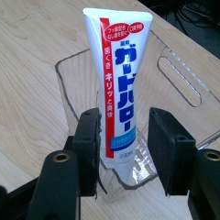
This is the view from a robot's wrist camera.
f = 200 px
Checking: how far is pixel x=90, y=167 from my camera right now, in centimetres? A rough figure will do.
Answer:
7 centimetres or so.
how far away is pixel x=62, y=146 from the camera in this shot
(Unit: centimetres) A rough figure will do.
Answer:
That's 23 centimetres.
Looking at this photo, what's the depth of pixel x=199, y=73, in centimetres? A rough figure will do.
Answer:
Close to 32 centimetres.
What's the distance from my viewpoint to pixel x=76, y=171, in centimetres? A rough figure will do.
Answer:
About 6 centimetres.
